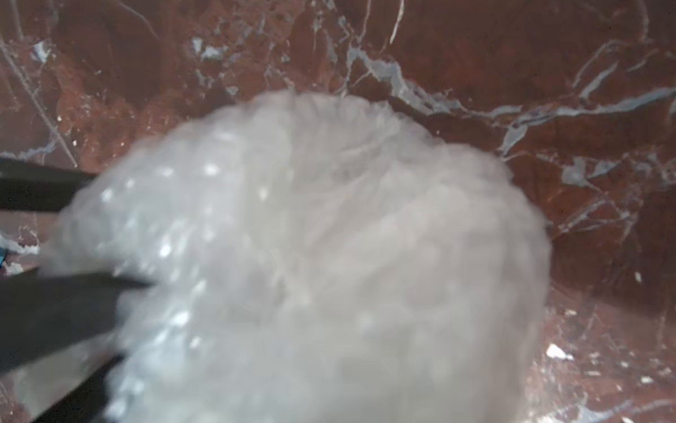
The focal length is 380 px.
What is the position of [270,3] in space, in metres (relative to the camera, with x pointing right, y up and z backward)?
(-0.026, 0.076, -0.164)

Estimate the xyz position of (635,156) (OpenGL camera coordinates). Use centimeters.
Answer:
(9.3, 1.6, -11.0)

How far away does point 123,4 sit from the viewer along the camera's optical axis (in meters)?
0.201

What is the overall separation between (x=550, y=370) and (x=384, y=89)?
4.53 inches

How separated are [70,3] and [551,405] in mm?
281

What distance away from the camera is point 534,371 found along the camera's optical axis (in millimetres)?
131

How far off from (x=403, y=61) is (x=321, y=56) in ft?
0.111

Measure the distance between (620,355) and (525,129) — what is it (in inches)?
3.13

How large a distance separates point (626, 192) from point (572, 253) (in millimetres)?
24

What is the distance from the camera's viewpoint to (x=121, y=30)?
0.670 feet

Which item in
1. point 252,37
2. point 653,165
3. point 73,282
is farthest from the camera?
point 252,37

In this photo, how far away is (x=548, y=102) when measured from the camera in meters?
0.120

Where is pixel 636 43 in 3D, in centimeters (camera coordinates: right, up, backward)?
(8.9, 4.6, -10.7)

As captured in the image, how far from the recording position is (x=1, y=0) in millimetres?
243

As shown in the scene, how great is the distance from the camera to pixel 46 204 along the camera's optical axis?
114 millimetres

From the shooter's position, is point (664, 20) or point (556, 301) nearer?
point (664, 20)

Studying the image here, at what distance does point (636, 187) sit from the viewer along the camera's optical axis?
11.0cm

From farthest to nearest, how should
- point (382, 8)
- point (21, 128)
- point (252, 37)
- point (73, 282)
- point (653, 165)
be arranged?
point (21, 128) → point (252, 37) → point (382, 8) → point (653, 165) → point (73, 282)

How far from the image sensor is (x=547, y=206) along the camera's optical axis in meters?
0.123

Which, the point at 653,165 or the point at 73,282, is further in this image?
the point at 653,165

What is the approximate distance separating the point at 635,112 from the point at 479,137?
4.7 centimetres

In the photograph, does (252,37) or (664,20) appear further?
(252,37)

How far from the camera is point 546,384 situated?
0.424ft
